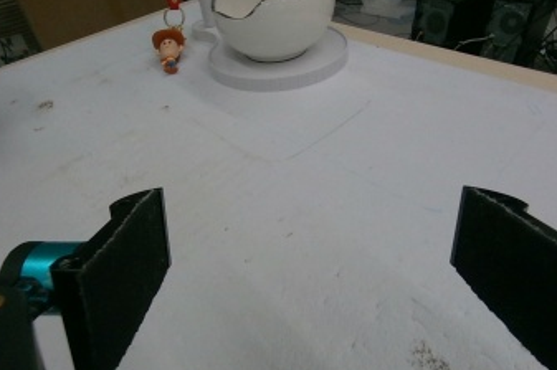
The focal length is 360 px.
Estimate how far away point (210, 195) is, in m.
0.269
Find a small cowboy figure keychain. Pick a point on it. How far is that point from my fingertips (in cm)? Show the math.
Where the fingertips would meet: pixel (300, 213), depth ~ 11.2 cm
Small cowboy figure keychain: pixel (169, 40), depth ~ 45.3 cm
Forward = object depth - fingertip depth = 45.3 - 11.2 = 34.1 cm
Right of the fingertips ~ -13.9 cm
Down from the fingertips ~ -20.0 cm
Straight-line distance = sqrt(forward**2 + right**2 + down**2) = sqrt(34.1**2 + (-13.9)**2 + (-20.0)**2) = 41.9 cm
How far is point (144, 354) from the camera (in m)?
0.186
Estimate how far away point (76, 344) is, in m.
0.064
